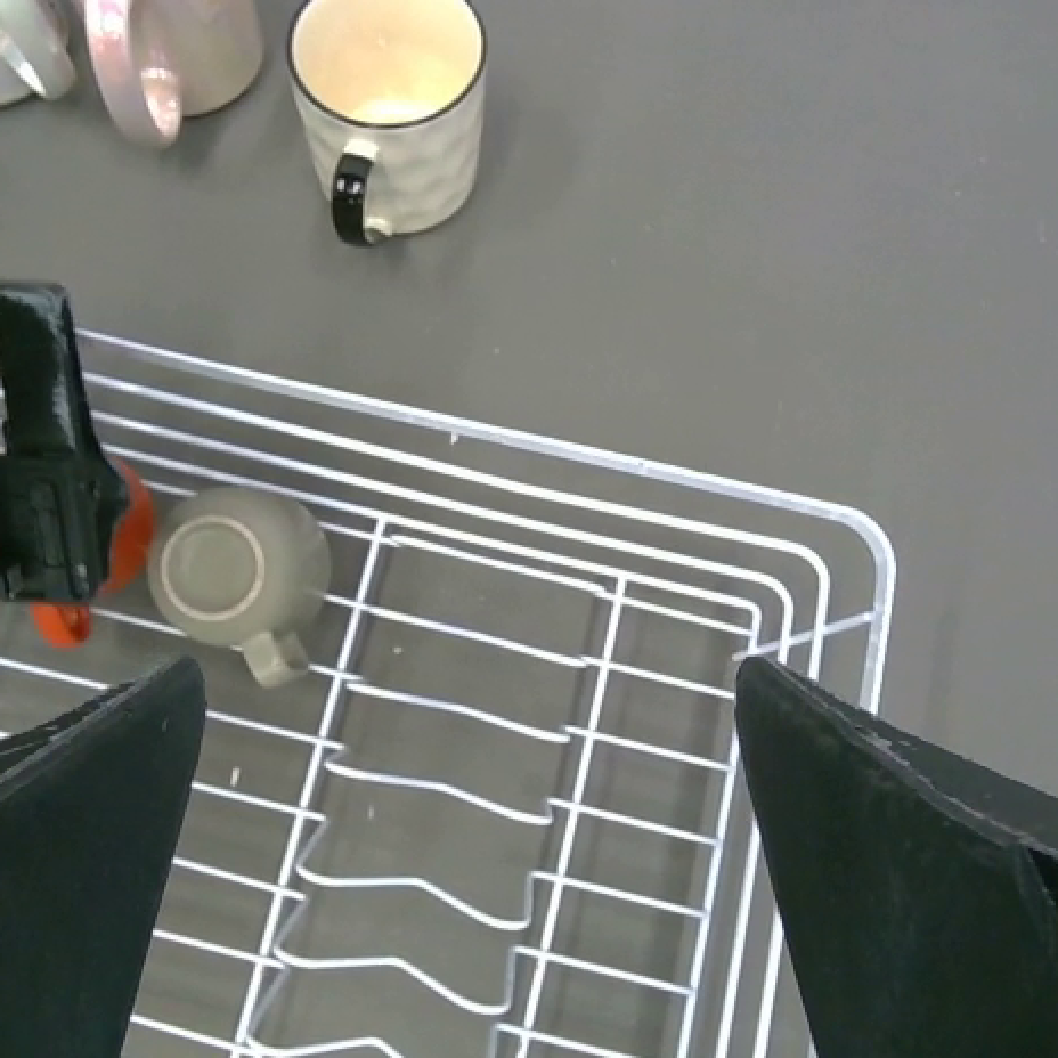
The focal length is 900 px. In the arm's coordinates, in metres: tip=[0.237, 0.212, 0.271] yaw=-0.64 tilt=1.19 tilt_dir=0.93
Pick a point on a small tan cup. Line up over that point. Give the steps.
Small tan cup: pixel (229, 566)
Going straight down, the gripper lands at: (459, 783)
Error right in the picture ≈ -0.087 m
Error up in the picture ≈ 0.072 m
Picture right, in the arm's axes = (cos(yaw), sin(yaw)) = (cos(-0.64), sin(-0.64)) = (0.802, -0.597)
Picture up, in the arm's axes = (-sin(yaw), cos(yaw)) = (0.597, 0.802)
Move = error right · picture right + error up · picture up = -0.087 · (0.802, -0.597) + 0.072 · (0.597, 0.802) = (-0.027, 0.110) m
Goal = tip + move = (0.237, 0.212) + (-0.027, 0.110) = (0.210, 0.322) m
Length of the move = √((-0.027)² + 0.110²) = 0.113 m
Lined up before moving (within 0.02 m)? 0.113 ≥ 0.02, so no
